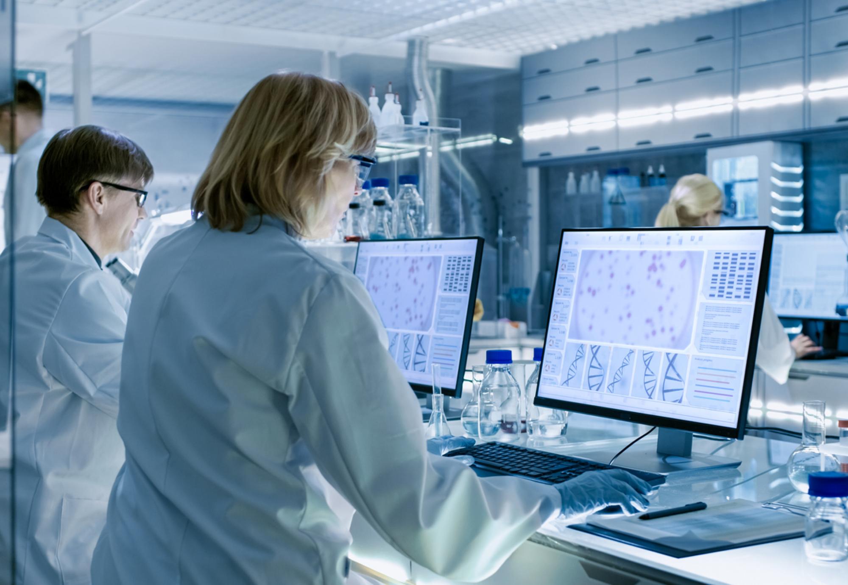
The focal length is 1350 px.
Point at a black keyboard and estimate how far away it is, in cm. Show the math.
Pixel: (539, 463)
Edge pixels: (446, 453), (665, 479)
Apparent size = √((665 - 446)² + (479 - 453)²) = 221 px
Physical size ≈ 42.2 cm
Depth = focal length × physical size / apparent size = 1350 × 42.2 / 221 = 257.8 cm
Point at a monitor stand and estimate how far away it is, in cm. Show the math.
Pixel: (671, 455)
Edge pixels: (622, 453), (741, 462)
Apparent size = √((741 - 622)² + (462 - 453)²) = 119 px
Physical size ≈ 23.5 cm
Depth = focal length × physical size / apparent size = 1350 × 23.5 / 119 = 266.6 cm
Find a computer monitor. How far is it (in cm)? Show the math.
Pixel: (658, 330)
Edge pixels: (617, 463), (719, 227)
Apparent size = √((719 - 617)² + (463 - 227)²) = 257 px
Physical size ≈ 49.9 cm
Depth = focal length × physical size / apparent size = 1350 × 49.9 / 257 = 262.1 cm
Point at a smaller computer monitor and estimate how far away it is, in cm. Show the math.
Pixel: (425, 303)
Edge pixels: (411, 240), (447, 395)
Apparent size = √((447 - 411)² + (395 - 240)²) = 159 px
Physical size ≈ 37.4 cm
Depth = focal length × physical size / apparent size = 1350 × 37.4 / 159 = 317.5 cm
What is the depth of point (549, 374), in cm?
282.8
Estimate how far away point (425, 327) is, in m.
3.167
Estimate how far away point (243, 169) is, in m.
2.159
